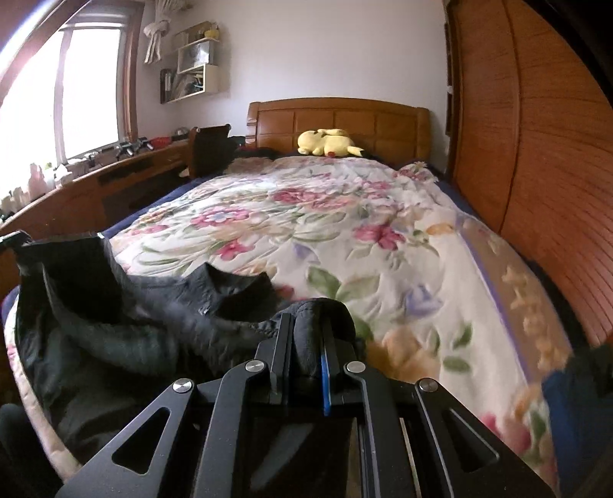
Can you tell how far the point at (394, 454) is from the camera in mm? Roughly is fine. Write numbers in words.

Forty-two millimetres

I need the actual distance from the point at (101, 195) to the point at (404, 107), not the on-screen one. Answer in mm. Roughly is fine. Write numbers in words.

Two thousand ninety-five millimetres

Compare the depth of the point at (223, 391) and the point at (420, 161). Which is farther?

The point at (420, 161)

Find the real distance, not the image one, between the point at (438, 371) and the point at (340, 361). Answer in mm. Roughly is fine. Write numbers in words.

Two hundred fifty-nine millimetres

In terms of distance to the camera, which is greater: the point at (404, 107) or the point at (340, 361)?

The point at (404, 107)

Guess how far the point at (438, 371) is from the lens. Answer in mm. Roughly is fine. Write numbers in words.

Two hundred fifty-eight millimetres

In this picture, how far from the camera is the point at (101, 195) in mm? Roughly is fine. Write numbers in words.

One thousand twenty-nine millimetres

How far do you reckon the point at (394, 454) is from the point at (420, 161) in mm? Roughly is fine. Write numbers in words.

One thousand eight hundred eighty-eight millimetres

